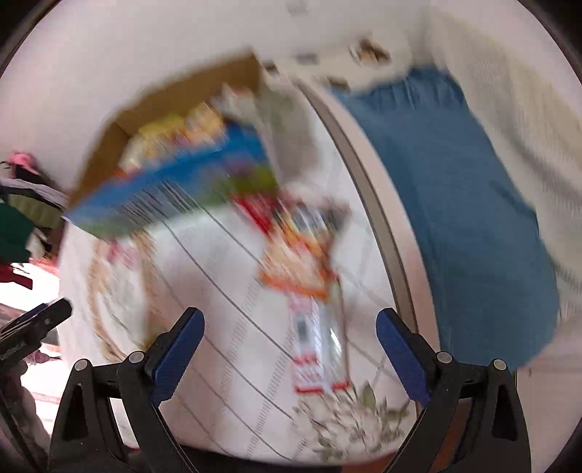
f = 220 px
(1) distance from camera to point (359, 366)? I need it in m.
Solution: 0.231m.
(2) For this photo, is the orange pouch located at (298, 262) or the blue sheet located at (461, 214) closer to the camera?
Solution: The orange pouch.
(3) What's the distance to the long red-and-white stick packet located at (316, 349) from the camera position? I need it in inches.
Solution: 9.4in.
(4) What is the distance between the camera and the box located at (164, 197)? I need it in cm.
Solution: 25.9cm.
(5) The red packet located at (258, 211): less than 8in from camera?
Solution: No.
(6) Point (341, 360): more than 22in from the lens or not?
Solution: No.
